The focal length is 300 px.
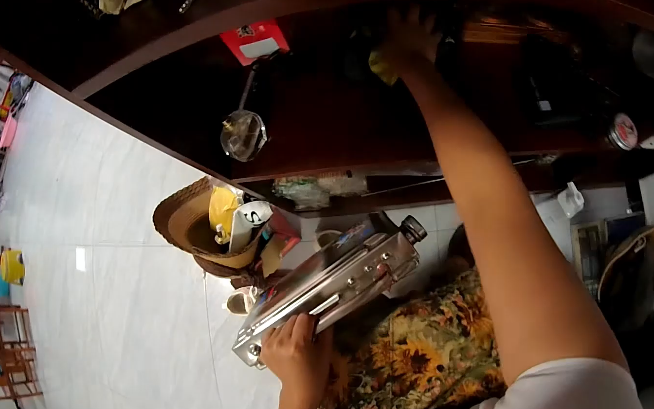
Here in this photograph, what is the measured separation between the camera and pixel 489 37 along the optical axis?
1.321 feet

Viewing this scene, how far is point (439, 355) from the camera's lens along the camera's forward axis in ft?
1.182

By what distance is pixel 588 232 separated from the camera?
663 mm

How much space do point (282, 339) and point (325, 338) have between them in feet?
0.179

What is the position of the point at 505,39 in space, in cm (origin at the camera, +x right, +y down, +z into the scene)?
(30.8, -29.4, 39.9)

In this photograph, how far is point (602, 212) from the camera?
0.667m

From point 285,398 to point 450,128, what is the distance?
391 mm

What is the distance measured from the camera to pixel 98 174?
1209 mm

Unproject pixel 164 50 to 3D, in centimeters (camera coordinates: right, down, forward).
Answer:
(-12.0, -10.6, 16.9)

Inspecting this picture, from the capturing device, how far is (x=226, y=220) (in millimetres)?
688

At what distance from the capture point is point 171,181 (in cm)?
108.9

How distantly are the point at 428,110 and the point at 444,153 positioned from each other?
0.066 meters

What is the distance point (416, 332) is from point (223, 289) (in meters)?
0.811

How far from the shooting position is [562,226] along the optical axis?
0.696m

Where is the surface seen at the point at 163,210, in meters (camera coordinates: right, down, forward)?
(-0.424, 0.019, 0.689)

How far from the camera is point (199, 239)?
69.1 cm
